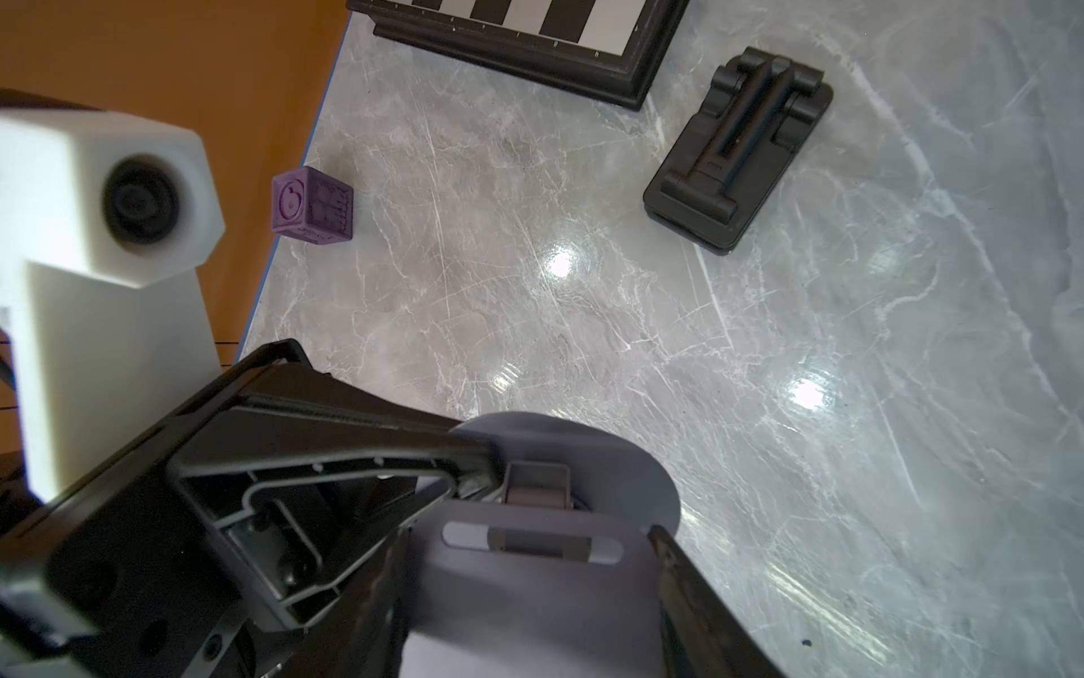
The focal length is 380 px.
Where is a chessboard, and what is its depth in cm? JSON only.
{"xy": [589, 48], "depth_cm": 27.4}
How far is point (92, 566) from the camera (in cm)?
7.9
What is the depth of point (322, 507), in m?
0.121
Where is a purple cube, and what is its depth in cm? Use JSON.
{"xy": [310, 199], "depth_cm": 37.4}
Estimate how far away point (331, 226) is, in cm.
39.5
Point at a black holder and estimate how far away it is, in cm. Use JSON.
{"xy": [751, 125], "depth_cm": 23.7}
